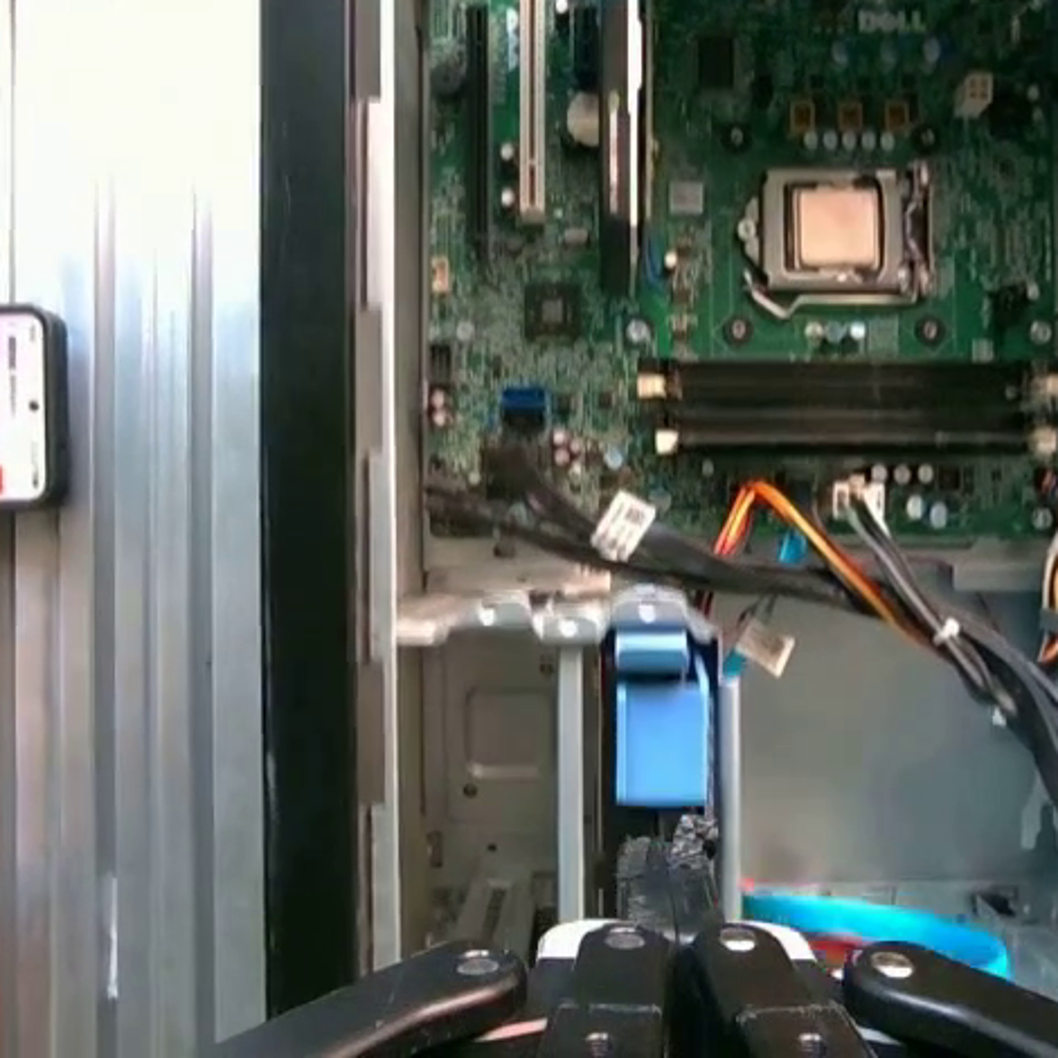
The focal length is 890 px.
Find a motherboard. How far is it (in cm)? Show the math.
Pixel: (741, 212)
Edges: (428, 259), (1056, 259)
Size in the image = 1056 - 428 = 628 px
Physical size ~ 24.2 cm
Distance from the camera = focal length * physical size / size in the image = 890 * 24.2 / 628 = 34.3 cm
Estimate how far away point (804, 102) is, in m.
0.335
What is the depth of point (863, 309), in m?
0.341
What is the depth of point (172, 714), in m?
0.354
